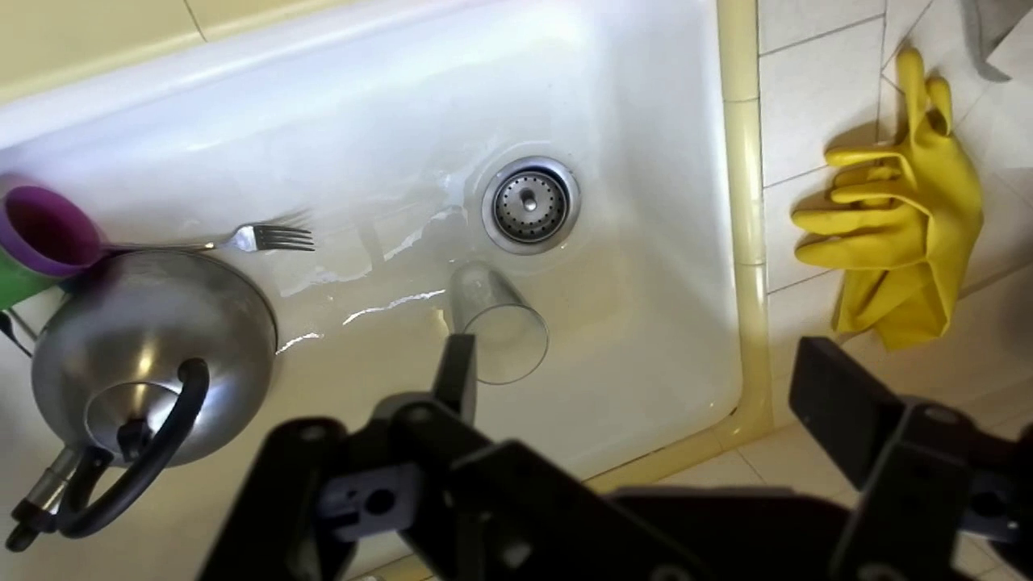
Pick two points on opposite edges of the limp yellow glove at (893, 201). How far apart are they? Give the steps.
Actual size ~ 23.3 cm
Opposite edges: (850, 330), (935, 78)
Size in pixels = sqrt((935 - 850)**2 + (330 - 78)**2) = 266 px
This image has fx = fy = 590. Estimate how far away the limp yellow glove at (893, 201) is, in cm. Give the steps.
Depth = focal length * actual size / size in pixels = 590 * 23.3 / 266 = 51.7 cm
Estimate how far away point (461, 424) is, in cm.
11.2
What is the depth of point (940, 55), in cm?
48.5
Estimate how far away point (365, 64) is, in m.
0.542
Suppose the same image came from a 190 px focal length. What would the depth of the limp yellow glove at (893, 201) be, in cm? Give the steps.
Depth = focal length * actual size / size in pixels = 190 * 23.3 / 266 = 16.6 cm
